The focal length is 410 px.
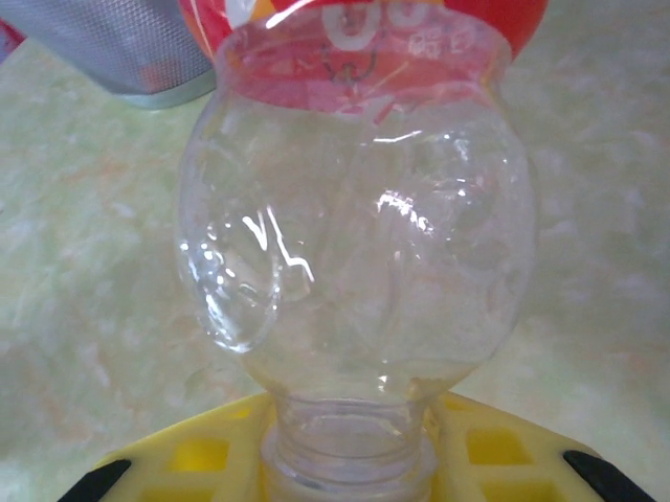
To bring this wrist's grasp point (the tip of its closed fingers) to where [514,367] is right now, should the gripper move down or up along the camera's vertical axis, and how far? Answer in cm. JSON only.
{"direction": "down", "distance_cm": 2.0}

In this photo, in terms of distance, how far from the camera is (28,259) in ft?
1.08

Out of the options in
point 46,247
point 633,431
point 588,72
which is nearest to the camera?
point 633,431

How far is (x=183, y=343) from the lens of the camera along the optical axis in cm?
25.9

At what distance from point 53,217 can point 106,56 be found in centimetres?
14.0

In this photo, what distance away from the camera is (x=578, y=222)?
208 mm

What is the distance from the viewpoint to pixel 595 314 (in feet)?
0.63

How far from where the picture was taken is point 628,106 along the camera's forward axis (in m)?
0.22

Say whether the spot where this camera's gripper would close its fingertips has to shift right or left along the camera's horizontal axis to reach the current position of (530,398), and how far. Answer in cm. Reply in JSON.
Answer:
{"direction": "right", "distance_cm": 8.9}

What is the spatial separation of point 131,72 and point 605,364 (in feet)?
1.16

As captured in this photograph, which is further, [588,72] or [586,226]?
[588,72]

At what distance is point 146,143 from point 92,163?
5.5cm

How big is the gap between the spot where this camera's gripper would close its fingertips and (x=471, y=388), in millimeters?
128

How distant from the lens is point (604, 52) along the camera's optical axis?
232 mm

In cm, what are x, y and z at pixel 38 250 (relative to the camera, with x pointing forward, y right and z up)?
(33.0, -24.5, 0.1)

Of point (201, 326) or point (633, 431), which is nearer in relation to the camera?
point (633, 431)

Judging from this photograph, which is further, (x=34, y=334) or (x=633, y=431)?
(x=34, y=334)

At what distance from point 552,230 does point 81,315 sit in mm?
315

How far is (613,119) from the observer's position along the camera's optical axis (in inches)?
8.59

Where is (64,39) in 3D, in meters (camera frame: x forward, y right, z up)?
(0.279, -0.189, 0.147)

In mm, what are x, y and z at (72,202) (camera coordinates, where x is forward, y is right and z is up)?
(335, -220, 41)

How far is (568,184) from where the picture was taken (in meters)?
0.21

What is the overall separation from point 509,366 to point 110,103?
0.38 m

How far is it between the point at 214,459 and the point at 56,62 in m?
0.49

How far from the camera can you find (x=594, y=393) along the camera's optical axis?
0.18 m

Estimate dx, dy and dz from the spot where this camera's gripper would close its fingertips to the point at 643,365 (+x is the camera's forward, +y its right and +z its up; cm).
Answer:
(8.8, 13.5, -1.5)

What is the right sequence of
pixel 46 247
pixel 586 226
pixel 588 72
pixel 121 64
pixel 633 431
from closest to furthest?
pixel 633 431, pixel 586 226, pixel 588 72, pixel 121 64, pixel 46 247
